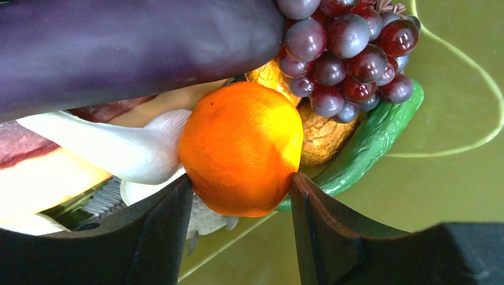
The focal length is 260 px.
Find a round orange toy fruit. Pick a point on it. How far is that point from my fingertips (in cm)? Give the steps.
Where the fingertips would meet: pixel (241, 177), depth: about 14.9 cm
Round orange toy fruit: pixel (240, 142), depth: about 11.6 cm
Forward = object depth - fingertip depth = 11.6 - 14.9 = -3.3 cm
Right of the fingertips: about 0.1 cm
Down from the fingertips: about -2.0 cm
Distance = sqrt(forward^2 + right^2 + down^2) = sqrt((-3.3)^2 + 0.1^2 + (-2.0)^2) = 3.9 cm
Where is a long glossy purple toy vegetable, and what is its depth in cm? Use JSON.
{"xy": [131, 41], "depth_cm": 9.9}
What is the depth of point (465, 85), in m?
0.170
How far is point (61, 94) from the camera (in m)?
0.099
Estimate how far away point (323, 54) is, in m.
0.144
